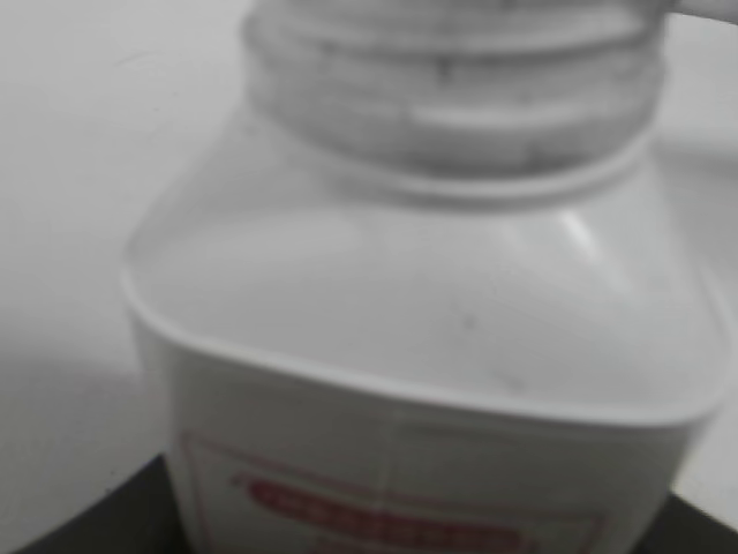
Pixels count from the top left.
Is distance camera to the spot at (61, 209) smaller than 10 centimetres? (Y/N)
N.
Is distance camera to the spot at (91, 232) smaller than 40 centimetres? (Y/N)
Y.
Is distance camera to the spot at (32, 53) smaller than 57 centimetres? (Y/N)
Y.
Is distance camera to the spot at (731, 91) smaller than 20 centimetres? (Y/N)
N.
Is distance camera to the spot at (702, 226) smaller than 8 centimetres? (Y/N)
N.
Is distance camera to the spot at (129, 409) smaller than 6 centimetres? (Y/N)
N.
